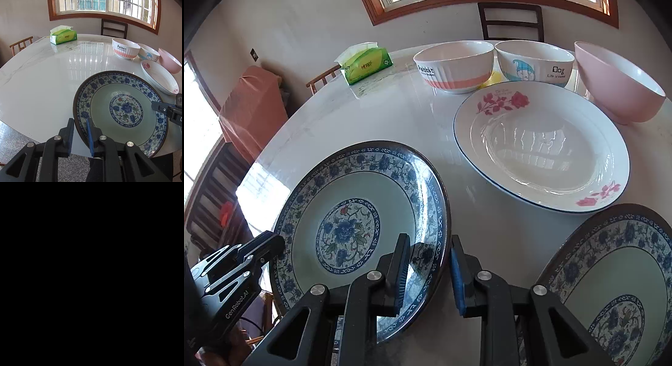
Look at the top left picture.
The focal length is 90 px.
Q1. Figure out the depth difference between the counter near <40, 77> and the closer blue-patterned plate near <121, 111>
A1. 5 centimeters

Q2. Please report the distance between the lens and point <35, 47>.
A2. 41 centimeters

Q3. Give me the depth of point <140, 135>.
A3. 13 centimeters

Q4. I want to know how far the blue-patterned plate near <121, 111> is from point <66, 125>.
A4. 10 centimeters

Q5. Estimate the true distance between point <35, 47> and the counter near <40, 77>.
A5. 36 centimeters

